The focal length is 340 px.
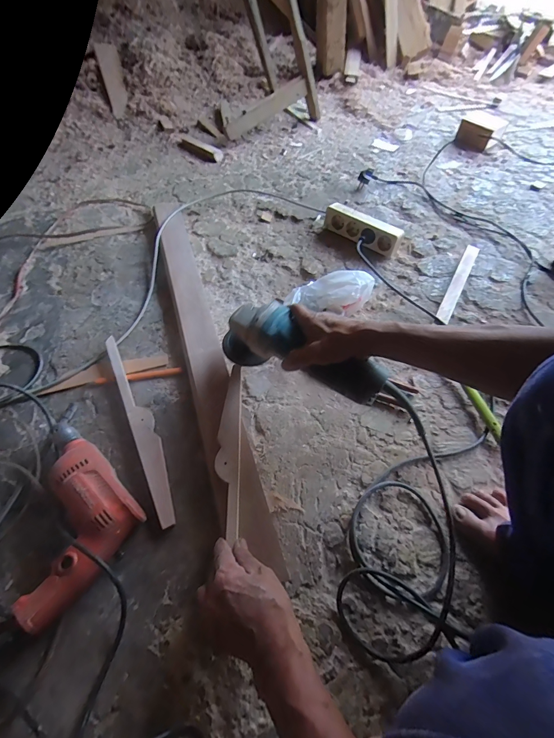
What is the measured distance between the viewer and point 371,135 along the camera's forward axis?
1.171 m

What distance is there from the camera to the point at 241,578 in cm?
36.2

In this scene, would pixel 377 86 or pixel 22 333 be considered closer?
pixel 22 333

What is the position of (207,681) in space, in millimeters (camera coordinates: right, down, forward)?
(-80, 358, 387)

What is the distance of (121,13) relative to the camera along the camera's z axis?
122.5 centimetres

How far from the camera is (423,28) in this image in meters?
1.382

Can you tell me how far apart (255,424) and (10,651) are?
40.1 centimetres

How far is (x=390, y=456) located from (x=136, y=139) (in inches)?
49.99

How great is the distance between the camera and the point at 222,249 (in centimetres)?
82.5

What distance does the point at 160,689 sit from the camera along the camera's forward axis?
38.3 cm

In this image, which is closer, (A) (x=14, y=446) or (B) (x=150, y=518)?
(B) (x=150, y=518)

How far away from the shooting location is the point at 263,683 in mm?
318

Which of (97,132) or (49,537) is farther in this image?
(97,132)

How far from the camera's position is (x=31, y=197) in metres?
0.959

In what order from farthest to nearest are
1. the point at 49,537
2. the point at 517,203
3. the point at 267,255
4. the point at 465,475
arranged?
the point at 517,203 > the point at 267,255 > the point at 465,475 > the point at 49,537

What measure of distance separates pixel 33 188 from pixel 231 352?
2.972ft

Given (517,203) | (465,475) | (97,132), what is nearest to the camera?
(465,475)

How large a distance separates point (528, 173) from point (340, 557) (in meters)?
1.224

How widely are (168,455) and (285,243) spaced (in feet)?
1.942

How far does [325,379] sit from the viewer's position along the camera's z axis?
48.4 cm

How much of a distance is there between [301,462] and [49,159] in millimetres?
1269

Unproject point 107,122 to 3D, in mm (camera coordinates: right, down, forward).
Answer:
(-582, -844, 1159)

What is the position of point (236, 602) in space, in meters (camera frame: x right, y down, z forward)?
(-0.042, 0.239, 0.346)
